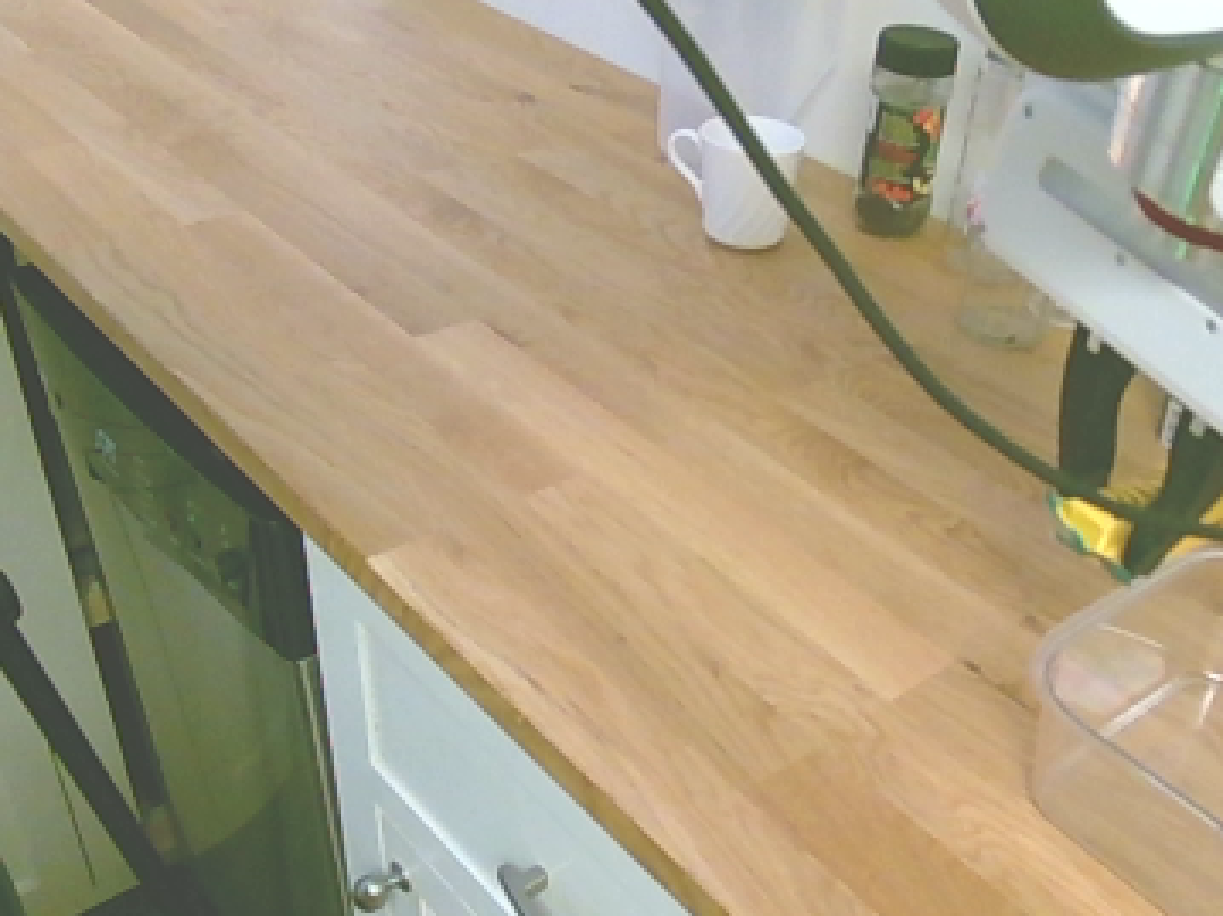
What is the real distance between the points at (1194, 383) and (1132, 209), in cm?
6.5
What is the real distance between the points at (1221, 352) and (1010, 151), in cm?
11.9
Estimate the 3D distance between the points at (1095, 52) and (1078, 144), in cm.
15.3
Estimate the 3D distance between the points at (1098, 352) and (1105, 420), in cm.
3.1
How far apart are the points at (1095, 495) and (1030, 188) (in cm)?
13.5
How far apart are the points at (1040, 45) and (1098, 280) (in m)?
0.172
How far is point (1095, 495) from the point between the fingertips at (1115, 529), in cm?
1.8
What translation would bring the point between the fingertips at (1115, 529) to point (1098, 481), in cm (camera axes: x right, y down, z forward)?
-0.7, -2.0, 0.2
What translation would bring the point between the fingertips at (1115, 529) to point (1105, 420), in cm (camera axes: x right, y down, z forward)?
-1.2, -4.3, -2.7
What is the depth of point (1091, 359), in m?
0.527
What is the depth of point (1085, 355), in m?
0.530
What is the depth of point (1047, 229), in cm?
51.3
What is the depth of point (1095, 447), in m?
0.549
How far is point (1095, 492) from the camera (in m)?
0.573
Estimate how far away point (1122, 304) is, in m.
0.492
